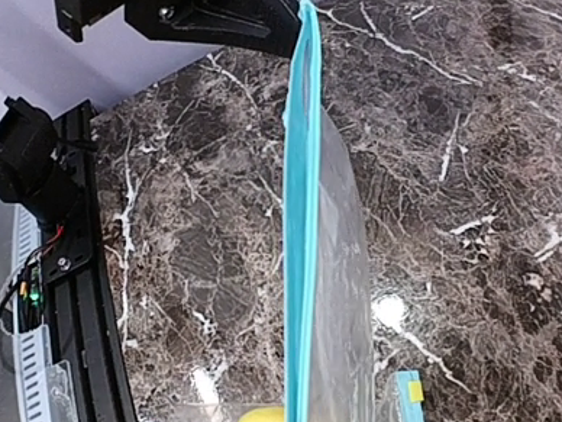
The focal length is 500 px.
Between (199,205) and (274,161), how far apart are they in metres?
0.09

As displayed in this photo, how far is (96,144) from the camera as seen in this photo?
2.016 ft

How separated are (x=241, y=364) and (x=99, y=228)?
0.24 metres

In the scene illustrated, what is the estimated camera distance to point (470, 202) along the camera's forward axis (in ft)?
1.30

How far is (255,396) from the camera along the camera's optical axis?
0.36 metres

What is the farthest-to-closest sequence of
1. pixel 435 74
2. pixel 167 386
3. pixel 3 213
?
pixel 3 213, pixel 435 74, pixel 167 386

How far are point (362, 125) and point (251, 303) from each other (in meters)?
0.21

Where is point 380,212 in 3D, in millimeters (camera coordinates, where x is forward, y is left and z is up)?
(419, -85, -1)

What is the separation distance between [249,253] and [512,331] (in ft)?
0.75

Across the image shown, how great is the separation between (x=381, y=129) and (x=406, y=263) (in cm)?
15.1

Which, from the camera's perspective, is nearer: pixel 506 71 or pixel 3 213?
pixel 506 71

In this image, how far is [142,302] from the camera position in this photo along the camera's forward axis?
1.449 feet

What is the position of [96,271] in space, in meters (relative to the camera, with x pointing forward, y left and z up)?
(0.484, 0.190, -0.062)

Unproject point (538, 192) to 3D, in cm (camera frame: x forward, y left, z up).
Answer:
(38.1, -21.7, 1.6)

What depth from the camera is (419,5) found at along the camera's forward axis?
582 millimetres

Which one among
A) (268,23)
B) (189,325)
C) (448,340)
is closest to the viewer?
(268,23)

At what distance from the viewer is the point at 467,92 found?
1.544ft

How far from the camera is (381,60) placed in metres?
0.54

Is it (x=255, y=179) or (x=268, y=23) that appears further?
(x=255, y=179)

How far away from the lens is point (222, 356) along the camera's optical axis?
1.264 feet

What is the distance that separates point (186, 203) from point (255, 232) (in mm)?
93

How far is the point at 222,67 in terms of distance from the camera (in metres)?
0.63
